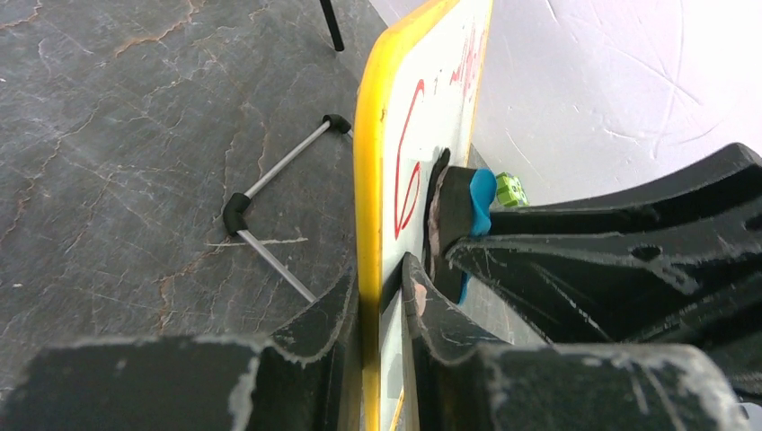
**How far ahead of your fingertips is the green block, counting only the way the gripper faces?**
Roughly 28.1 cm.

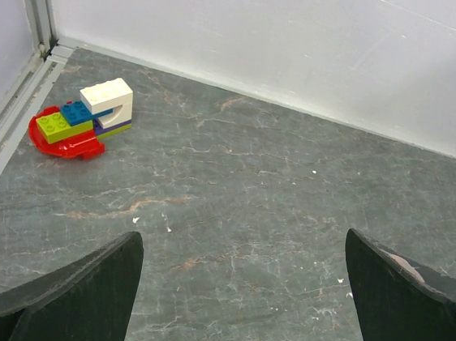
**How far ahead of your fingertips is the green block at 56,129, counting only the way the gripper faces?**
Roughly 29.0 cm.

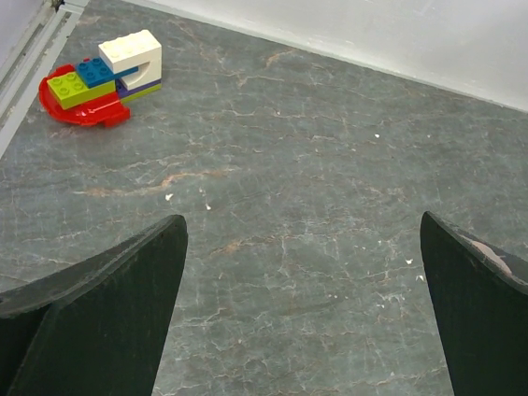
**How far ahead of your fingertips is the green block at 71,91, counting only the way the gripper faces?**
Roughly 28.4 cm.

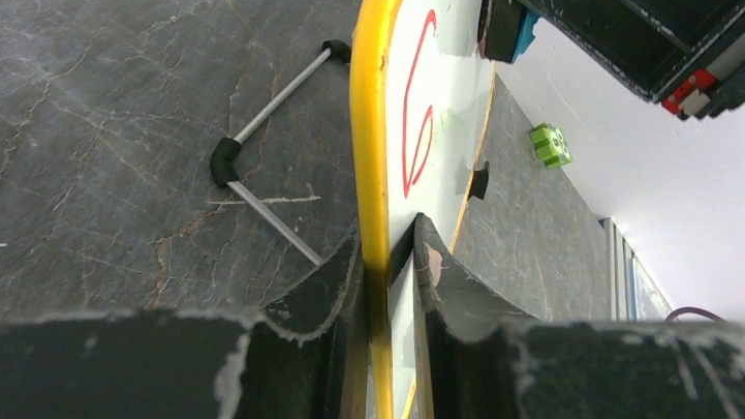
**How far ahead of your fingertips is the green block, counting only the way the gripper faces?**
Roughly 29.5 cm.

